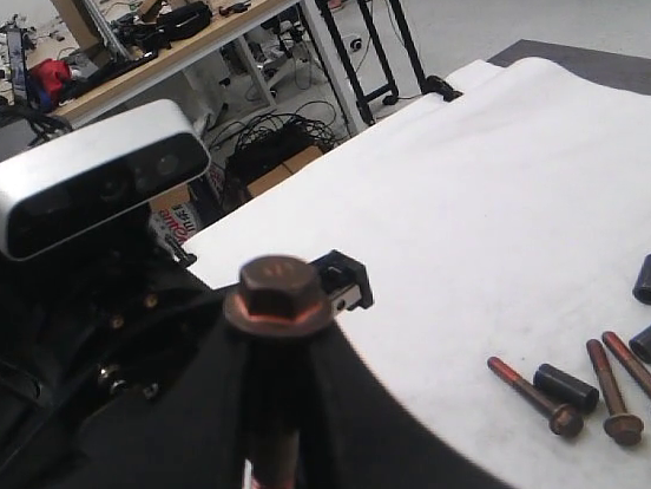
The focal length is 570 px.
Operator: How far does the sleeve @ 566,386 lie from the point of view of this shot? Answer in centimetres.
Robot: 35.9 centimetres
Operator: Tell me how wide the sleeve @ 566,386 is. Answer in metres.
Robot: 0.018 metres
